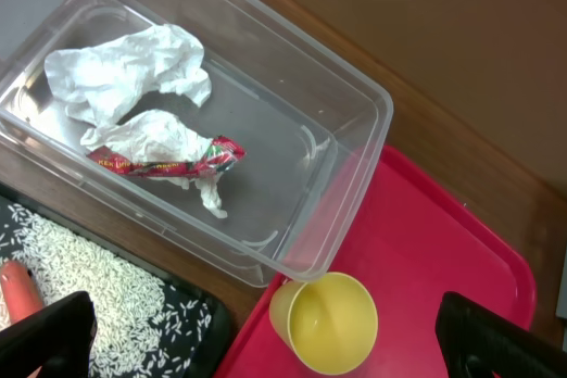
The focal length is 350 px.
**Question:** How far away along the pointing direction is the red wrapper from the gripper fingertips?
**Answer:** 21.2 cm

**Question:** Measure how far the yellow cup is from the gripper's fingertips.
**Answer:** 25.2 cm

**Question:** How far does the red wrapper sit to either side of the jaws?
**Answer:** 3.9 cm left

